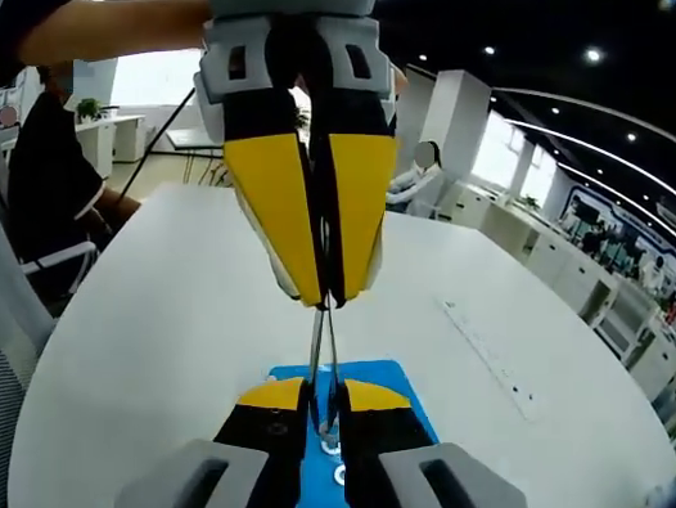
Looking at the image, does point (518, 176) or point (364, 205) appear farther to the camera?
point (518, 176)

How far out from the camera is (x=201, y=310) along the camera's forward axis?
293 mm

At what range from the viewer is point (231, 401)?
0.21 m

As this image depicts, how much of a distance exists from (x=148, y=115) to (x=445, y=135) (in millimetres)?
4728

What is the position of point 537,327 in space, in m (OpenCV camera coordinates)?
(0.448, 0.160, 0.470)

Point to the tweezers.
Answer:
(323, 336)

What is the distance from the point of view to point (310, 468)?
6.60 inches

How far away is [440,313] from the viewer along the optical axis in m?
0.43

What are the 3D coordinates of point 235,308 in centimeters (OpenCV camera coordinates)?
(-12.7, 6.7, 31.8)

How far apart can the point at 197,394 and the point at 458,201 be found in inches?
152.39

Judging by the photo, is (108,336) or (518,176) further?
(518,176)

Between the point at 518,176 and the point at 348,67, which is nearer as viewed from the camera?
the point at 348,67

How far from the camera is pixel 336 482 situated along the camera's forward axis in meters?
0.16

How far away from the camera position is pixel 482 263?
71.5 cm

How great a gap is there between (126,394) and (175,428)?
59 mm

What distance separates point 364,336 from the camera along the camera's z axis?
13.27 inches

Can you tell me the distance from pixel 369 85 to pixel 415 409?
0.23 meters

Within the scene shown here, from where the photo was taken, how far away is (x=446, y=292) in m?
0.50
